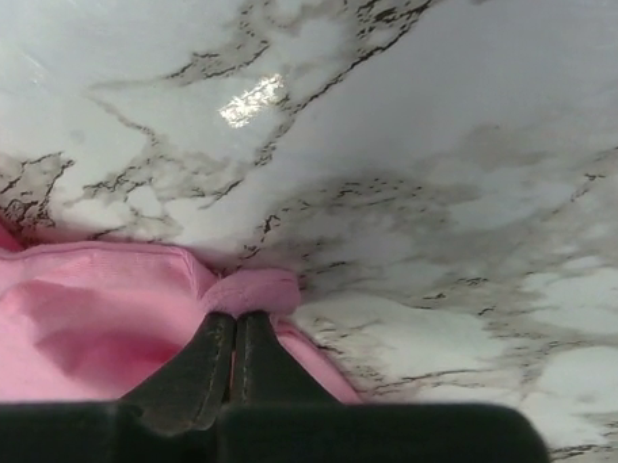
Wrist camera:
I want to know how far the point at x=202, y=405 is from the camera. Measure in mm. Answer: About 74 mm from the camera.
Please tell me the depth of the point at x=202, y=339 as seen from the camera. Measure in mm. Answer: It's about 107 mm away.
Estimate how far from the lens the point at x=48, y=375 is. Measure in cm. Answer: About 21.5 cm from the camera.
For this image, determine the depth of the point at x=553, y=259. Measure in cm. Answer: Somewhere near 11.1 cm.
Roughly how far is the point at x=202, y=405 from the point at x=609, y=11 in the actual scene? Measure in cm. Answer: Straight line: 7.9 cm.
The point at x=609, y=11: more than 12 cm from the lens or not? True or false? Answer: False
